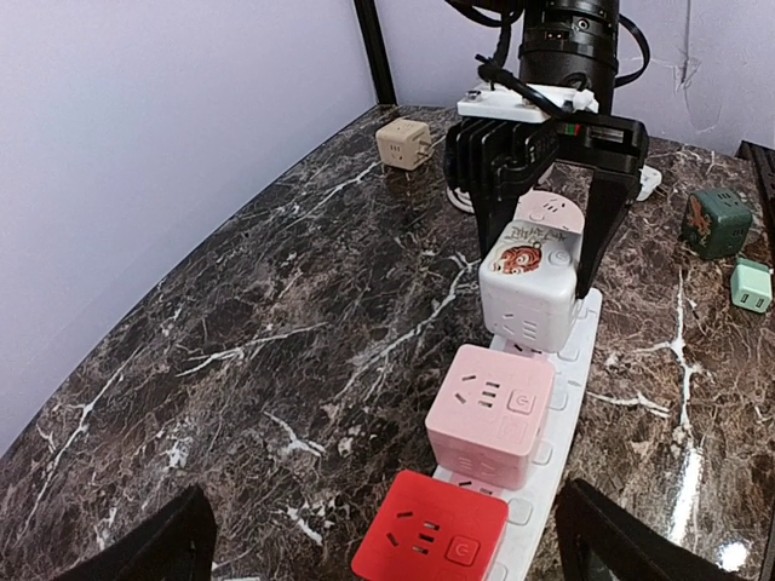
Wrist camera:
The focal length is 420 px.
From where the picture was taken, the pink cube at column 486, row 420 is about 20.3 cm away.
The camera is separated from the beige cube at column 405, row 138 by 53.8 cm.
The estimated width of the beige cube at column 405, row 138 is 7.4 cm.
